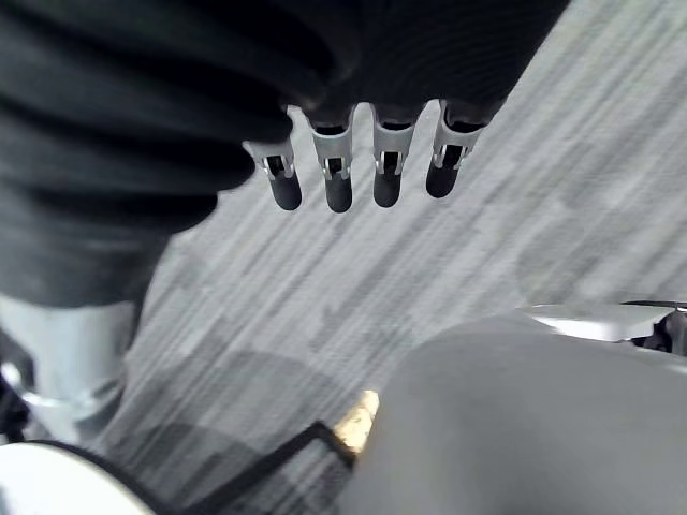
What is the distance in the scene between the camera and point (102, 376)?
0.14 m

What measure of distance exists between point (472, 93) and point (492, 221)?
68.0 centimetres

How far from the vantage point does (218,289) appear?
83.4 cm

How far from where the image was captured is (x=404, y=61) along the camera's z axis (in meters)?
0.08

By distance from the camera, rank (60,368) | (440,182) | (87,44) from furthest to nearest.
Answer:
(440,182), (60,368), (87,44)

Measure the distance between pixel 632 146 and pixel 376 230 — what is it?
546mm

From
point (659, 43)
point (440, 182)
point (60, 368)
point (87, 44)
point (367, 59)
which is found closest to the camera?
point (87, 44)

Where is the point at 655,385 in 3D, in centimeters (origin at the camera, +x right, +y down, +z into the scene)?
(14.5, 5.2, 14.4)

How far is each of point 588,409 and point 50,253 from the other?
0.21 m

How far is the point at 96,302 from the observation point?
0.371 feet

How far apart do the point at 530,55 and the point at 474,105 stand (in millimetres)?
19

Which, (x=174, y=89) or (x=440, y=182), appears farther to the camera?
(x=440, y=182)

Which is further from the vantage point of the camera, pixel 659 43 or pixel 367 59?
pixel 659 43

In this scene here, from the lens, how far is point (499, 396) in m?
0.16

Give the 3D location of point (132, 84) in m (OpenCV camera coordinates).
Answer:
(-0.036, -0.033, 0.057)

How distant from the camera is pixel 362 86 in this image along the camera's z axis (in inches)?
3.38

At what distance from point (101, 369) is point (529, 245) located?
0.75m

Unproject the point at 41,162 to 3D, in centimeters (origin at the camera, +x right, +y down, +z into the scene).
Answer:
(-5.9, -2.2, 6.4)

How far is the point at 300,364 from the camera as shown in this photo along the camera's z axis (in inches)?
30.69

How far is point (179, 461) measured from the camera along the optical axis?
83.0 centimetres

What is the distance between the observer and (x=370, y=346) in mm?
745

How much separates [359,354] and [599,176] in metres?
0.63
